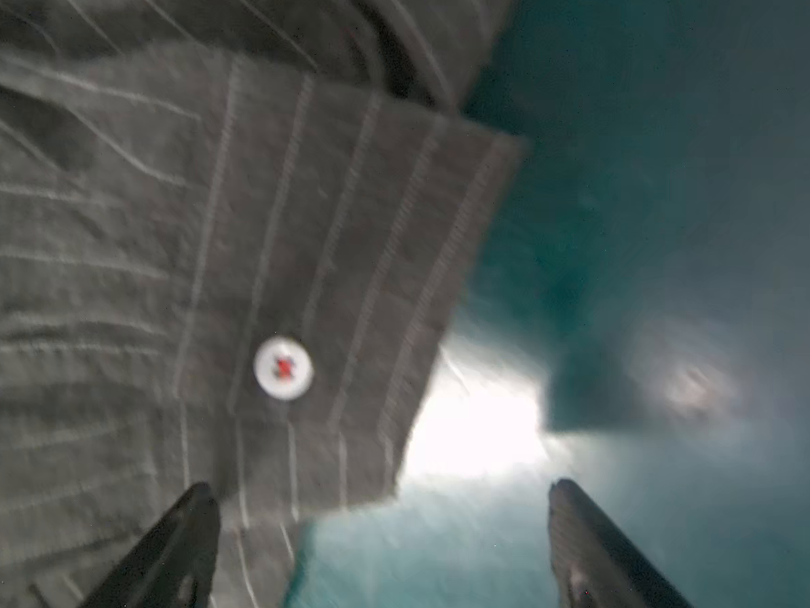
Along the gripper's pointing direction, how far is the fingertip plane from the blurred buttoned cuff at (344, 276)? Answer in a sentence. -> Counting only the direction the gripper points, the blurred buttoned cuff at (344, 276) is ahead of the jaw tips by 2.0 centimeters.
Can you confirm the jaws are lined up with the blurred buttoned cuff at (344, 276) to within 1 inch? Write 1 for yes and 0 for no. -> 0
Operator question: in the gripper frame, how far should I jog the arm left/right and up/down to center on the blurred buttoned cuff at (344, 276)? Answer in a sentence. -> Aligning the claw with the blurred buttoned cuff at (344, 276) in gripper coordinates takes 0.3 centimeters left and 4.1 centimeters up.
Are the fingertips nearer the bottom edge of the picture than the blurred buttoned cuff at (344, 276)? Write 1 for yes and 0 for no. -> 1.
